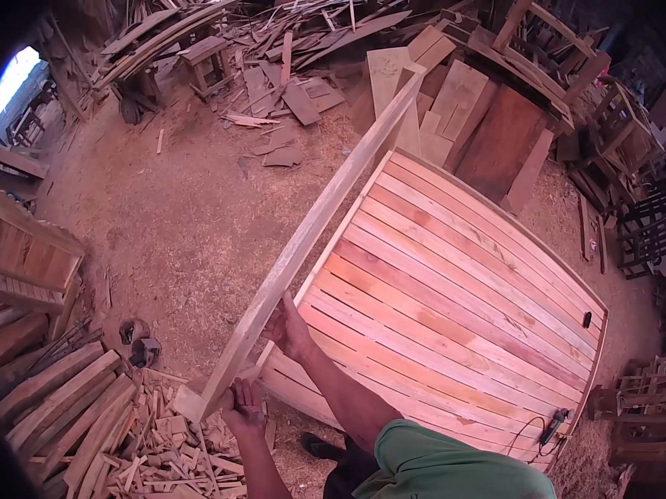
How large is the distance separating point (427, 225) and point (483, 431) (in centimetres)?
101.0

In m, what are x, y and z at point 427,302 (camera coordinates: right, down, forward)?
(0.388, 0.217, 0.984)

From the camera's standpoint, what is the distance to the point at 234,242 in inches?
53.26

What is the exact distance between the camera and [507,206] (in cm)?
133.7

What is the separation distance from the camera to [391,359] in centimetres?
91.1

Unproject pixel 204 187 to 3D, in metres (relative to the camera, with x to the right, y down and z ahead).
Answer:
(-0.810, -0.390, 1.429)

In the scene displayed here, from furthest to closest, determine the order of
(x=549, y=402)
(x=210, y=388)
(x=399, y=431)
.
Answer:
(x=549, y=402), (x=210, y=388), (x=399, y=431)

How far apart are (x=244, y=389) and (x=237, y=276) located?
829mm

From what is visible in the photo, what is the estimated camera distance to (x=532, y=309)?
95.5 centimetres

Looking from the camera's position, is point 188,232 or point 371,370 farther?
point 188,232

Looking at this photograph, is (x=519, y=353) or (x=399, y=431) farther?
(x=519, y=353)

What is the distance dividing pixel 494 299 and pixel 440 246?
1.194 ft

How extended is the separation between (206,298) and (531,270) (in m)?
1.705

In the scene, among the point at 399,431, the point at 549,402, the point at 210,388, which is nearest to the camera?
the point at 399,431

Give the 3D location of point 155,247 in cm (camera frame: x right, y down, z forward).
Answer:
(-108.8, -1.7, 128.2)

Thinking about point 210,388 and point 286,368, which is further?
point 286,368

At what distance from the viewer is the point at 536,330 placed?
924 millimetres

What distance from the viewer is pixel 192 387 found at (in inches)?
16.41

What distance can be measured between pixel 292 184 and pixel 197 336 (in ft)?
3.313

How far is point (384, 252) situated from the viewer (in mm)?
1033

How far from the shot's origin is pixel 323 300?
988 mm

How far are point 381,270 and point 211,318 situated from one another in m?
0.905

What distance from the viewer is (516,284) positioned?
995 mm
